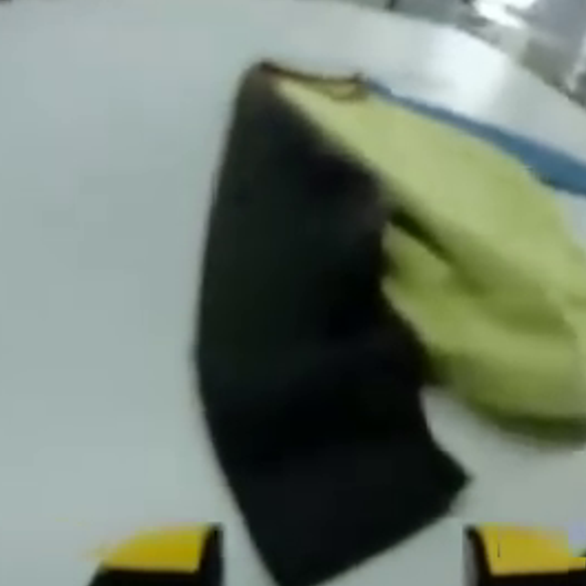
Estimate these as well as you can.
[request] Is the dark garment @ (337, 472)'s width under 0.13 m?
[reply] Yes
[request] I want to know how far the dark garment @ (337, 472) is from the camera. A rough figure will do.
[reply] Close to 0.17 m.
